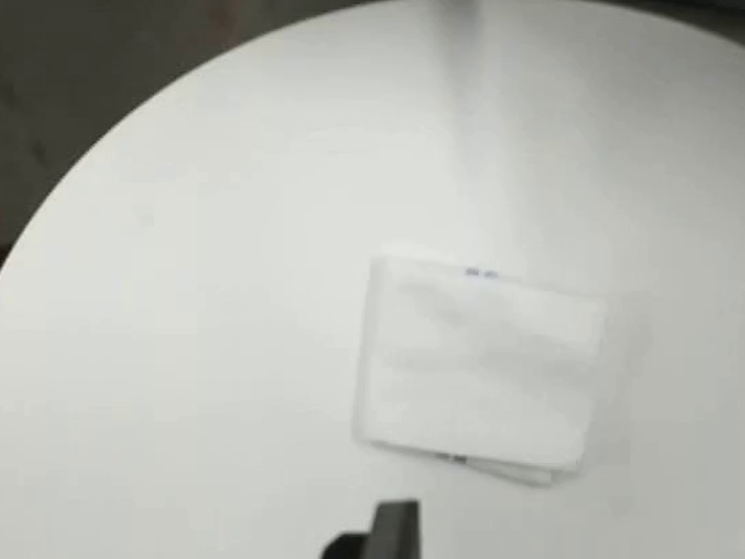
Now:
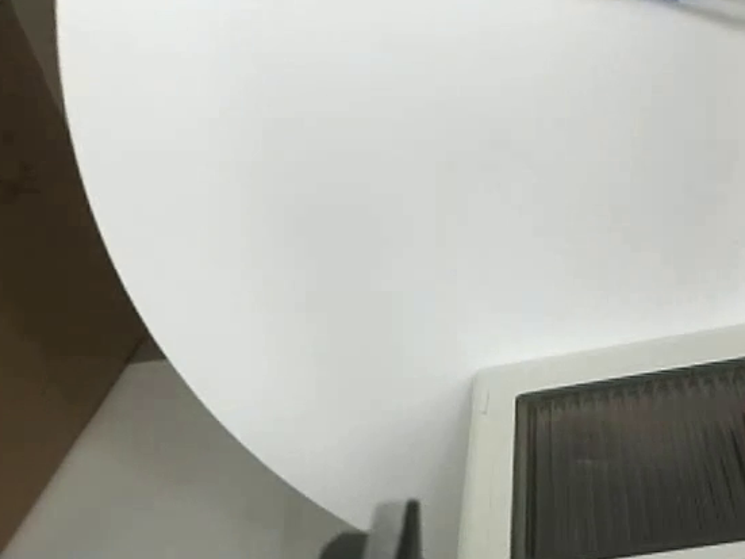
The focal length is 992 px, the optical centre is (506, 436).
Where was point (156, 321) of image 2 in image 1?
out of view
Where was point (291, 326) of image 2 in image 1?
out of view
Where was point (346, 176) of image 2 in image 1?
out of view
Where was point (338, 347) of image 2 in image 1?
out of view
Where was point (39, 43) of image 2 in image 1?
hidden
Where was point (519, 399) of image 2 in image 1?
out of view
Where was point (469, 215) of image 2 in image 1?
out of view
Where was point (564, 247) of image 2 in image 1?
out of view
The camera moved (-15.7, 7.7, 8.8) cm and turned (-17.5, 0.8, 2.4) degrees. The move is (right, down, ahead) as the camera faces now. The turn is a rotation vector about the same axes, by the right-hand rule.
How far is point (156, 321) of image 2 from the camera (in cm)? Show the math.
Match in image 1: out of view, so can't triangulate
Estimated depth ≈ 80.0 cm
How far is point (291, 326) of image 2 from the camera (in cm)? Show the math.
Match in image 1: out of view, so can't triangulate
Estimated depth ≈ 80.7 cm
